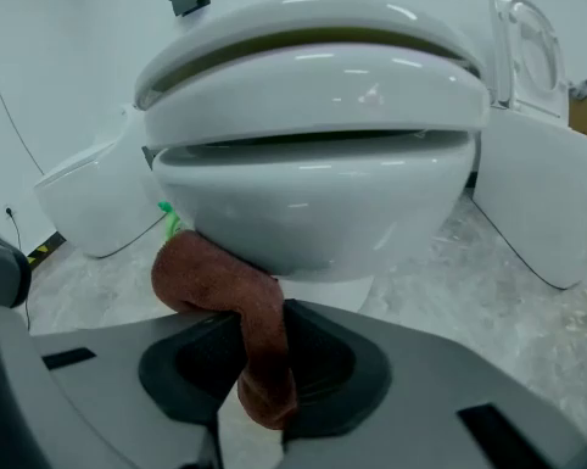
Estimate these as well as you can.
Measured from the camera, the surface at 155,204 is 29.6 inches away.
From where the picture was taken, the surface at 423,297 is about 16.5 inches away.
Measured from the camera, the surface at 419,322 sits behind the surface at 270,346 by 11.0 inches.
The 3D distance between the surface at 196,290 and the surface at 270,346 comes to 2.0 inches.
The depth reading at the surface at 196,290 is 3.6 inches.
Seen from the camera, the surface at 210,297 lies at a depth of 3.6 inches.
